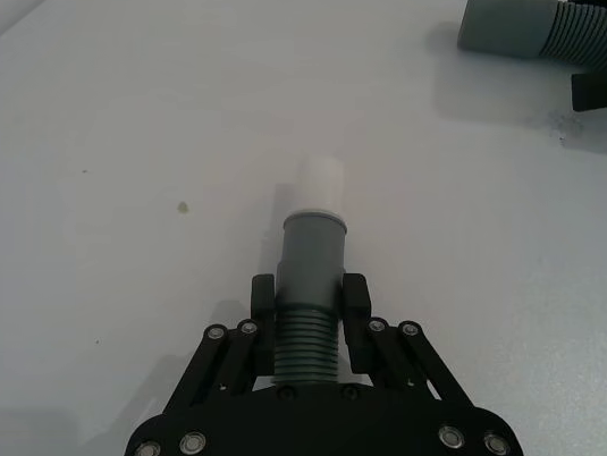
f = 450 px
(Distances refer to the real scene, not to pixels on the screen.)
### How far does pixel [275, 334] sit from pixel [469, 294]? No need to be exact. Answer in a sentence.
The direct distance between pixel [469, 294] and pixel [275, 334] works out to 83mm.

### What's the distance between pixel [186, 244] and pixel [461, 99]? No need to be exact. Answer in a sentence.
The actual distance between pixel [186, 244] and pixel [461, 99] is close to 161mm.

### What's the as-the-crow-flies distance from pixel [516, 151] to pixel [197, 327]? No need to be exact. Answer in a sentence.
Pixel [197, 327] lies at a distance from pixel [516, 151] of about 171mm.

